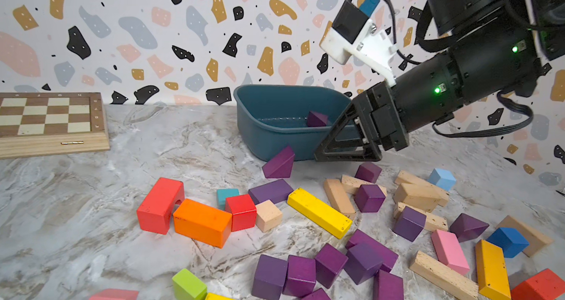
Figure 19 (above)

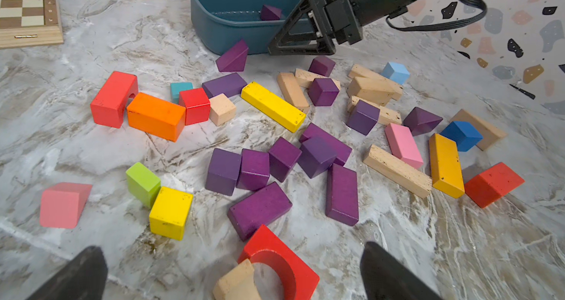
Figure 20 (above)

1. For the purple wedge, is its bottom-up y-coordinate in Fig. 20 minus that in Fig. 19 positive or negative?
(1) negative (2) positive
2
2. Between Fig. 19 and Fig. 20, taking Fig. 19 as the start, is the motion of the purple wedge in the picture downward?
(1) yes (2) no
2
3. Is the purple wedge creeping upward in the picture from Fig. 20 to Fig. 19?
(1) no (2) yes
1
